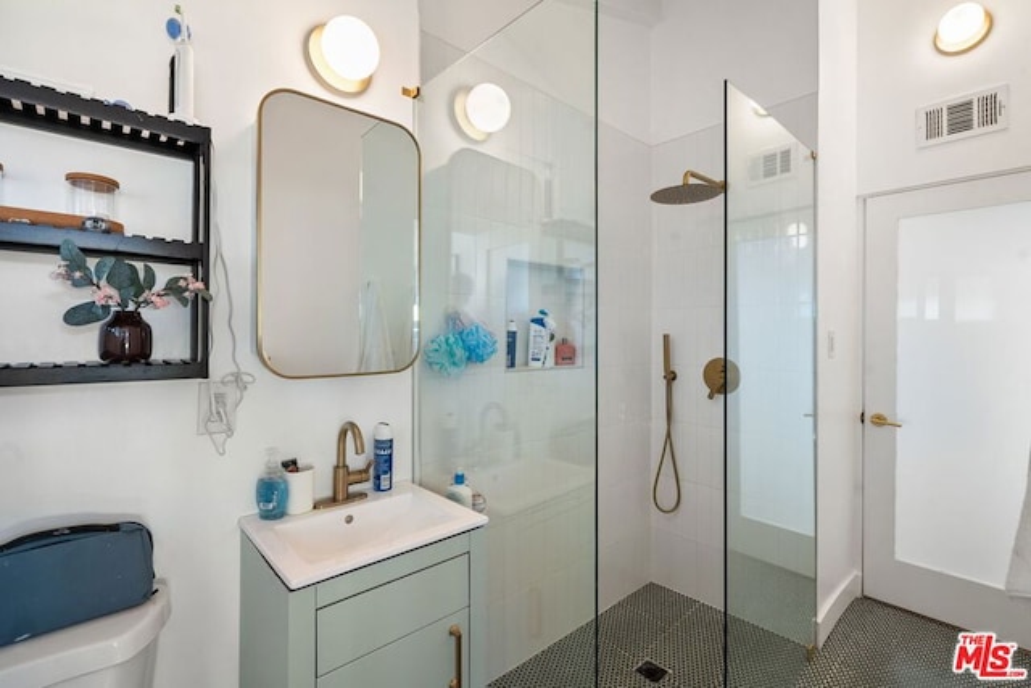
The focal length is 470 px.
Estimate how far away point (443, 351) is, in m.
1.589
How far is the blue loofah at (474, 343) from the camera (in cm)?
156.5
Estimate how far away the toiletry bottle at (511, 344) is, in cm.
156.0
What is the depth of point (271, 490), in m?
1.296
